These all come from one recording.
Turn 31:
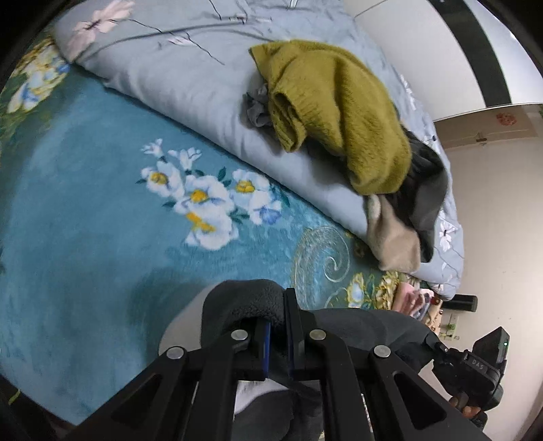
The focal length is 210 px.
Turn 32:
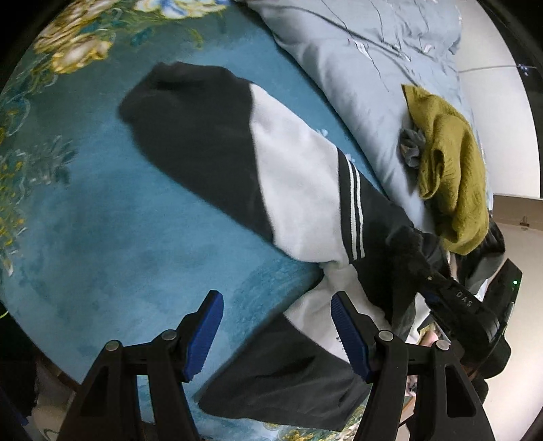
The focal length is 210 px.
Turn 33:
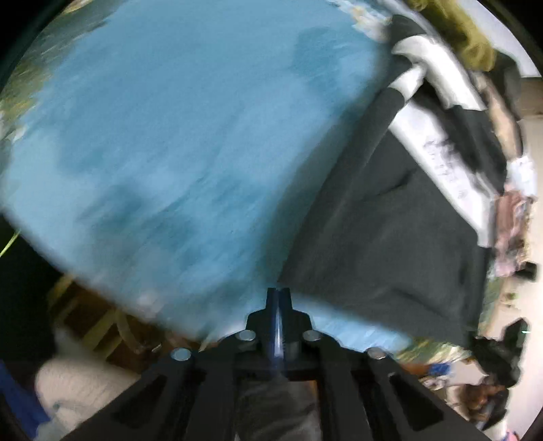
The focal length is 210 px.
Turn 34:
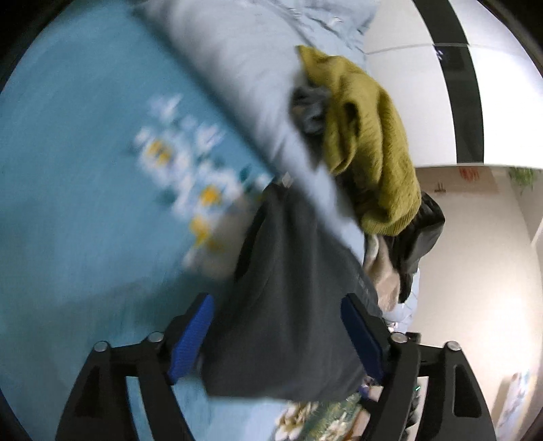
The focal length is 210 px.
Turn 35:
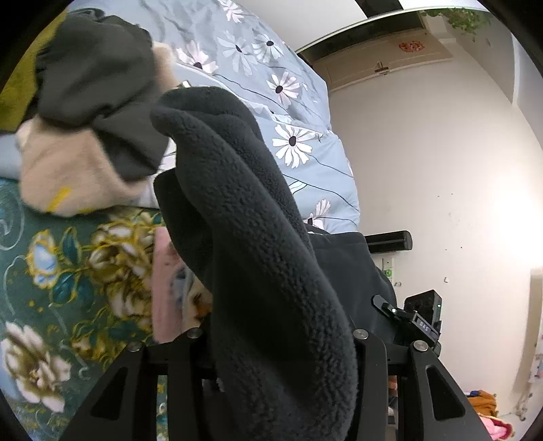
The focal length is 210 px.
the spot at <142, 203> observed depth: 30.0 cm
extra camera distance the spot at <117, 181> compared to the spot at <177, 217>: 11.7 cm
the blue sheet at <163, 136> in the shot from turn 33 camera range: 12.7 cm
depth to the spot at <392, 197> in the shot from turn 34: 27.0 cm
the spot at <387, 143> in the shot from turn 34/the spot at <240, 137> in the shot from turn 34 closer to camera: the spot at <240, 137> in the shot from turn 34
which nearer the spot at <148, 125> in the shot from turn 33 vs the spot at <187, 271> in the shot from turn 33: the spot at <148, 125> in the shot from turn 33
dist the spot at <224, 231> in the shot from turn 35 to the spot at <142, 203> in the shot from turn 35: 31.4 cm
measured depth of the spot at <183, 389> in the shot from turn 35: 4.8 cm
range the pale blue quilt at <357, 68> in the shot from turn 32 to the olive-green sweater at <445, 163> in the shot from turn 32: 20.6 cm
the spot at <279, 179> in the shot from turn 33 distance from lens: 16.1 cm
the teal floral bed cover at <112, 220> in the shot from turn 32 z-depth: 16.9 cm
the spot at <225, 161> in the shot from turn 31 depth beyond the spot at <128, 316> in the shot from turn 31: 10.0 cm
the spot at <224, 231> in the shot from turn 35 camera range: 6.4 cm
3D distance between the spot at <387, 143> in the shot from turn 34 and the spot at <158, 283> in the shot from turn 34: 33.0 cm
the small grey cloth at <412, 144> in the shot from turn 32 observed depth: 26.3 cm
